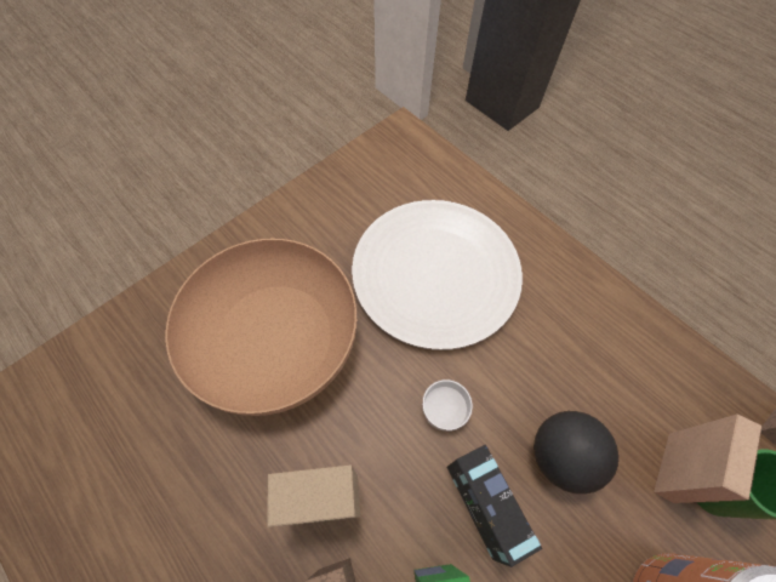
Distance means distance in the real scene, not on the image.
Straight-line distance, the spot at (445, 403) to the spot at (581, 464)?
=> 0.121 metres.
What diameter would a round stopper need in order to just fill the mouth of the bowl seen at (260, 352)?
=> 0.160 metres.
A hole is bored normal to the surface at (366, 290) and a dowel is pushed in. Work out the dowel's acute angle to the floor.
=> 67 deg.
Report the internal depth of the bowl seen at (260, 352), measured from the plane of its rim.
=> 0.047 metres.
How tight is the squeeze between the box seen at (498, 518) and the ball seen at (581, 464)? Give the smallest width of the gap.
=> 0.038 metres.
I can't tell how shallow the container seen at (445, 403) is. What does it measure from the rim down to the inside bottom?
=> 0.015 metres.
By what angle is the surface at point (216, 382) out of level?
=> 42 deg.
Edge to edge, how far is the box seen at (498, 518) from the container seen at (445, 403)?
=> 0.023 metres.
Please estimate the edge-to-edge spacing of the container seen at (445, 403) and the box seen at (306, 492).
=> 0.074 metres.
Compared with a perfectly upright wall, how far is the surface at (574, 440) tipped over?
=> 68 deg.
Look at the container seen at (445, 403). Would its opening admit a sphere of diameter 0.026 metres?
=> Yes.
